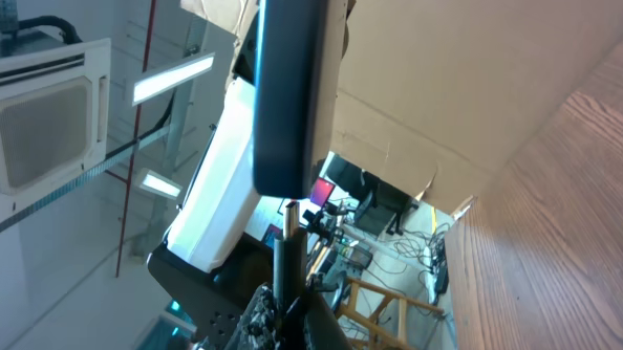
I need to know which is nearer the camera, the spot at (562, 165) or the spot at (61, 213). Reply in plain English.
Between the spot at (61, 213) and the spot at (562, 165), the nearer to the camera turns out to be the spot at (562, 165).

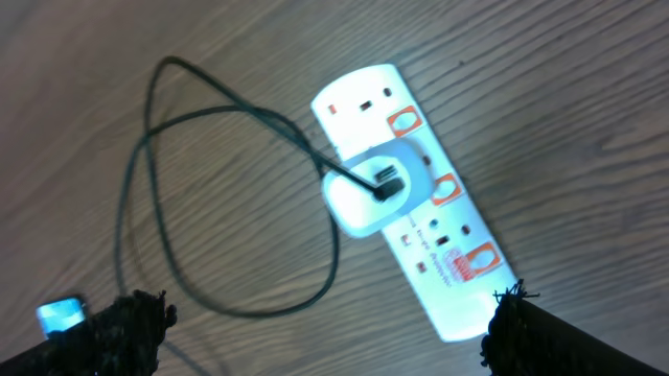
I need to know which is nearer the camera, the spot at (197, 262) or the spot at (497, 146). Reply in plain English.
Between the spot at (497, 146) and the spot at (197, 262), the nearer to the camera turns out to be the spot at (497, 146).

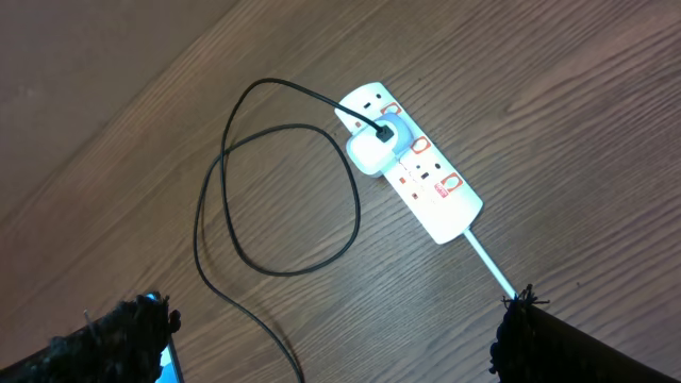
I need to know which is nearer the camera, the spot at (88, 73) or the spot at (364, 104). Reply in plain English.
Between the spot at (364, 104) and the spot at (88, 73), the nearer to the camera turns out to be the spot at (364, 104).

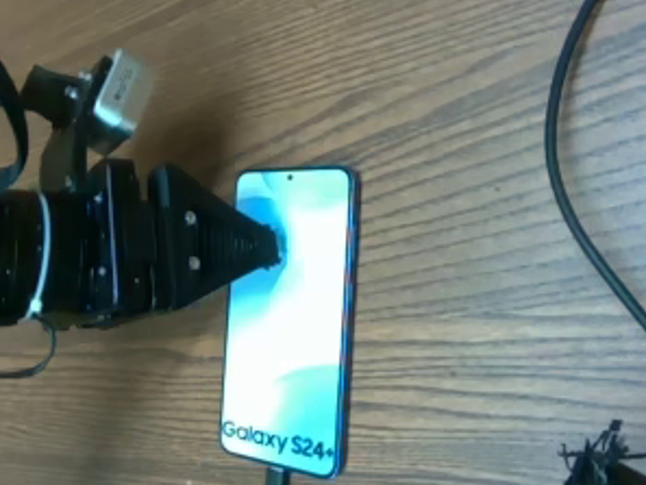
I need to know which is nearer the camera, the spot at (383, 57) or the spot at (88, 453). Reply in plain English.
Between the spot at (88, 453) and the spot at (383, 57), the nearer to the camera turns out to be the spot at (383, 57).

